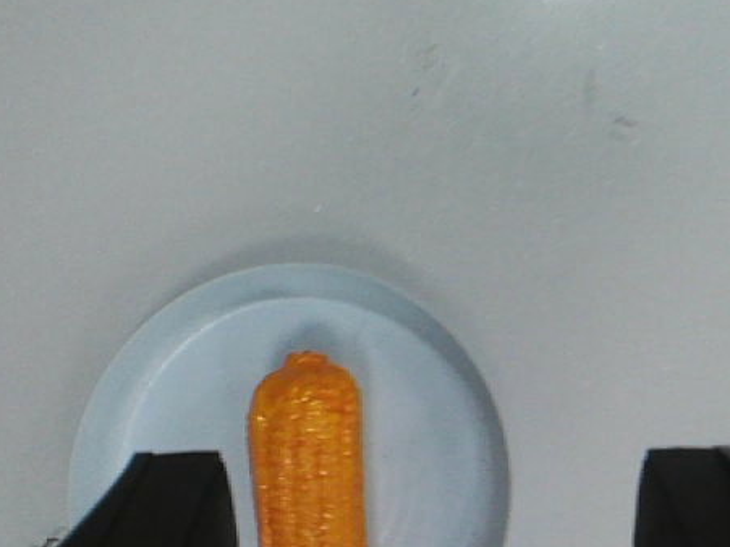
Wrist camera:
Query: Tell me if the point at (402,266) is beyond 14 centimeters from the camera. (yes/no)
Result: yes
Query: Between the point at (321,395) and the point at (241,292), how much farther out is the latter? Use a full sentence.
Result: The point at (241,292) is more remote from the camera than the point at (321,395) by 4.8 centimeters.
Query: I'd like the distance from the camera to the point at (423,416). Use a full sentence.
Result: Seen from the camera, the point at (423,416) lies at a depth of 33.8 centimeters.
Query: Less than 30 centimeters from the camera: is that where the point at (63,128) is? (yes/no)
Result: no
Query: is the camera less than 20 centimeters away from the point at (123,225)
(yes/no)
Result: no
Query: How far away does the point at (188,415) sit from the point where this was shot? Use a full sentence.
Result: The depth of the point at (188,415) is 34.9 centimeters.
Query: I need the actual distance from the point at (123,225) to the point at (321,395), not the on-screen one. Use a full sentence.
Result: Between the point at (123,225) and the point at (321,395), the distance is 12.6 centimeters.
